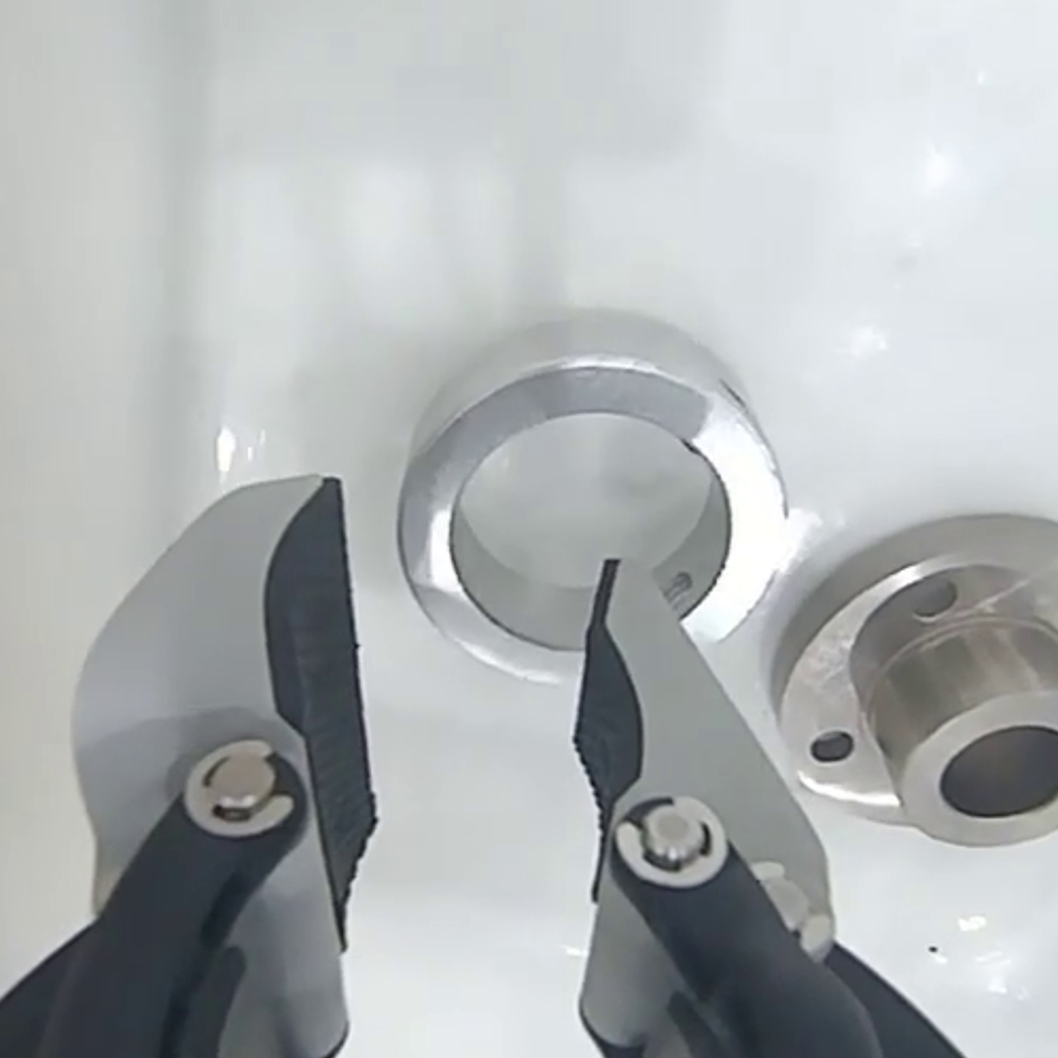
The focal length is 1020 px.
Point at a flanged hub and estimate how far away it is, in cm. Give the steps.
Location: (967, 707)
Edge pixels: (894, 823), (1031, 518)
Size in pixels = √((1031 − 894)² + (823 − 518)²) = 334 px
Actual size ≈ 4.8 cm
Distance from the camera = focal length × actual size ÷ size in pixels = 1020 × 4.8 ÷ 334 = 14.7 cm
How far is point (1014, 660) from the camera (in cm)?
13.6
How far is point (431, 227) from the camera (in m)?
0.126
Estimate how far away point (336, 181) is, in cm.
12.3
